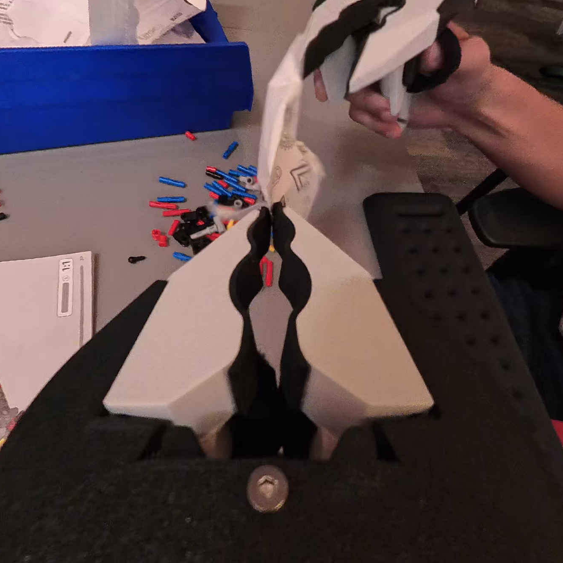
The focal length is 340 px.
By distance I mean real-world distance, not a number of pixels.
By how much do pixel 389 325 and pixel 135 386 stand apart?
0.06 metres

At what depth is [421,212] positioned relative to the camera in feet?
1.12

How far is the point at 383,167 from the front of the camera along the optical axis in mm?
382

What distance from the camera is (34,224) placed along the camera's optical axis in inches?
10.67

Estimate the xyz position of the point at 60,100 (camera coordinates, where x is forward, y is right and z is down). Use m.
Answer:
(0.257, -0.178, -0.147)

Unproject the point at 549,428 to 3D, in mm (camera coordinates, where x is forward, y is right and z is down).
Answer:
(276, 203, 109)

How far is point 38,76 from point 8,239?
0.414ft

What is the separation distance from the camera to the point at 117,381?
70 mm

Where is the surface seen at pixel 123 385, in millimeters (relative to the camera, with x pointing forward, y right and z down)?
(70, -32, 20)

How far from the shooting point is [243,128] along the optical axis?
36.2 centimetres

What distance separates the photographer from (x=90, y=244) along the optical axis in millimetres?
275

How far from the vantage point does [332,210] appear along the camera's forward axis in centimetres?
34.2

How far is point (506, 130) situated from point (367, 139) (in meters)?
0.14

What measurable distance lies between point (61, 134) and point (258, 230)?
275mm

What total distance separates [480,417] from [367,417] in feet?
0.07

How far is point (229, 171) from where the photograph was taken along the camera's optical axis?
0.33 metres

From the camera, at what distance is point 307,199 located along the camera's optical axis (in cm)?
16.8
